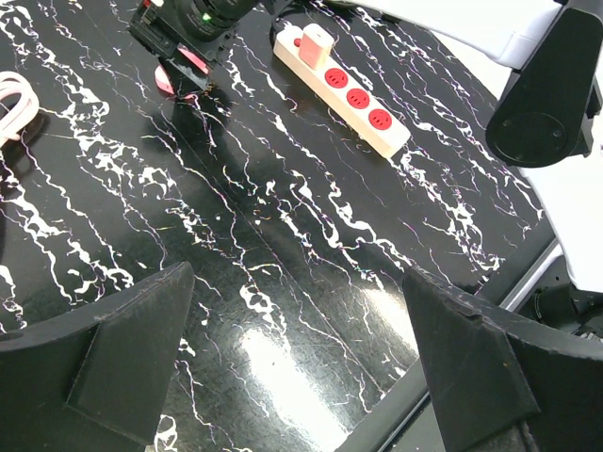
Distance of pixel 382,207 from the lens?
Answer: Around 0.515 m
Range to pixel 556,432?
Answer: Around 0.066 m
depth from camera for pixel 409,388
Answer: Around 0.439 m
Given pixel 422,116 and pixel 267,241, return the one closer to the camera.
Answer: Pixel 267,241
I'm trying to tell which is farther from the camera, pixel 478,54 or pixel 264,305.
Answer: Pixel 478,54
